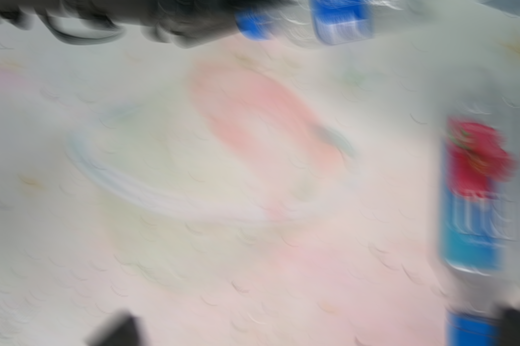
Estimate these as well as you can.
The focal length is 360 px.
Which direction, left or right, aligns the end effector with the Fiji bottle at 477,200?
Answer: Right
